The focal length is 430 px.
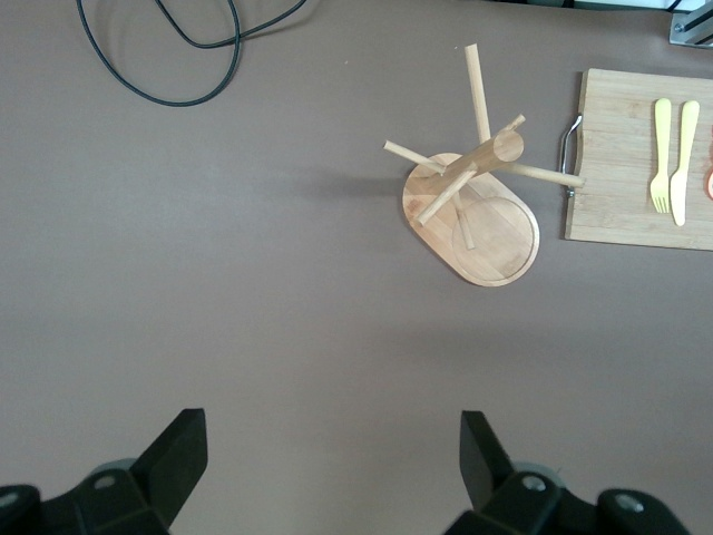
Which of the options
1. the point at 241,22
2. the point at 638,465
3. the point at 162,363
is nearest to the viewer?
the point at 241,22

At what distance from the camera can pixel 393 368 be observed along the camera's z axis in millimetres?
640

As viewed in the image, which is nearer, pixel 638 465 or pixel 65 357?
pixel 65 357

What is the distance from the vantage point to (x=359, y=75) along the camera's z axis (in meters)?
0.600

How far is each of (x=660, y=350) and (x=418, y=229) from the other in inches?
16.57

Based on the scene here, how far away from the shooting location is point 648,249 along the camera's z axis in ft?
2.101

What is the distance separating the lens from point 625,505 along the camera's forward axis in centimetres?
9.4

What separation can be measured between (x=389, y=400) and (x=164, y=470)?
0.550 metres

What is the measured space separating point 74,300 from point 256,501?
1.304 ft

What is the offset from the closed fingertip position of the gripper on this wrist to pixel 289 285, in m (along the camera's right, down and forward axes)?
(-0.092, -0.043, 0.458)

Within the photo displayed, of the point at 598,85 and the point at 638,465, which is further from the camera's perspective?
the point at 638,465

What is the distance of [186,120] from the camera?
59.4 cm

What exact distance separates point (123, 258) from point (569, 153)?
0.656 metres

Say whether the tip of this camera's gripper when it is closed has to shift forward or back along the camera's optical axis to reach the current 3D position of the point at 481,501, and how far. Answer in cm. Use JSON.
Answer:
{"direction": "back", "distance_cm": 4.1}

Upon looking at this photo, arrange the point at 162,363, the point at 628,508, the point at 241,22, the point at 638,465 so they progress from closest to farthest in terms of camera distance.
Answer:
the point at 628,508 → the point at 241,22 → the point at 162,363 → the point at 638,465

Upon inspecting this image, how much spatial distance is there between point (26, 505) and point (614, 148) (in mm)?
711

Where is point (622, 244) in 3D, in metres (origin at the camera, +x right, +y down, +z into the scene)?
(0.390, -0.041, 0.638)

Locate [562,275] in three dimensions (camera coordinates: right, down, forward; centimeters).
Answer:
(30.0, 0.5, 63.9)

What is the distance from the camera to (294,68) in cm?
59.5

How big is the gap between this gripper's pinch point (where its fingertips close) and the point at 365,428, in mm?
512

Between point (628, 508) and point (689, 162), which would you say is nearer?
point (628, 508)

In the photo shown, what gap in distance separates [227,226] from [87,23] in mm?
323

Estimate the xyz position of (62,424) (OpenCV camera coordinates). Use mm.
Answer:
(-434, 222, 625)

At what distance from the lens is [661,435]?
0.669 m

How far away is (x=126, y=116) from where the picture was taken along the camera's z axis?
1.936ft

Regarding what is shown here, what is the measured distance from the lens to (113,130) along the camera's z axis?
23.27 inches

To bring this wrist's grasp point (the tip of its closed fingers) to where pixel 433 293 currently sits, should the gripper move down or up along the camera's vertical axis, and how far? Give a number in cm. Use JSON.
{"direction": "up", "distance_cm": 3.1}
